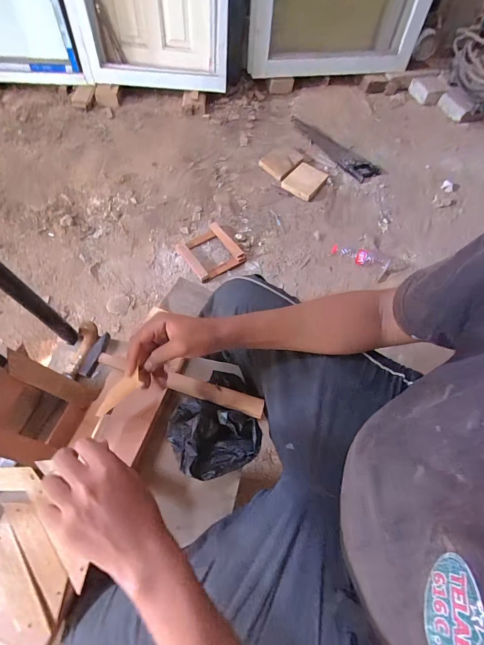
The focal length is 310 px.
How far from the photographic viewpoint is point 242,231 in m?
1.417

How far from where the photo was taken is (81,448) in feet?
1.038

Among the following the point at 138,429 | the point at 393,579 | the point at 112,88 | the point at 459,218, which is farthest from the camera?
the point at 112,88

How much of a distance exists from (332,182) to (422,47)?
873mm

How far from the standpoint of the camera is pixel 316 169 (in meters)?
1.523

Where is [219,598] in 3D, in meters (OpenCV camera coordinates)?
(-0.028, 0.335, 0.371)

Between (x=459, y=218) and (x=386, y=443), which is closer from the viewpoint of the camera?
(x=386, y=443)

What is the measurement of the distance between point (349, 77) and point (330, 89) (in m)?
0.102

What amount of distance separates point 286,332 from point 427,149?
5.600 ft

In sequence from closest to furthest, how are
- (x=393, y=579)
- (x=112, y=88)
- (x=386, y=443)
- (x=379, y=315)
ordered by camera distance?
(x=393, y=579) < (x=386, y=443) < (x=379, y=315) < (x=112, y=88)

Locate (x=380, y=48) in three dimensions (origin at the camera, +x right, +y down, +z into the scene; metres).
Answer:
(0.687, -1.370, 1.636)

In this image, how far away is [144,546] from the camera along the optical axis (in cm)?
28.0

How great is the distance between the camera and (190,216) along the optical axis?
1.414m

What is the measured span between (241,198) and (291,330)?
121.1 centimetres

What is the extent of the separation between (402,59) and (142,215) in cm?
155.3

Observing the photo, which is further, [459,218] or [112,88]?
[112,88]

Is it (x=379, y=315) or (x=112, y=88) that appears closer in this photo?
(x=379, y=315)

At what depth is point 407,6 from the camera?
58.69 inches

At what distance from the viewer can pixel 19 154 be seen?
64.23 inches

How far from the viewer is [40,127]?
5.603 ft

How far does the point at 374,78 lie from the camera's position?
1.720 metres

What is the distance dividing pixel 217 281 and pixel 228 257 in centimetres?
14.0

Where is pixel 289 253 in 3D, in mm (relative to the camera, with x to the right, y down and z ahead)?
(195, -289, 1341)
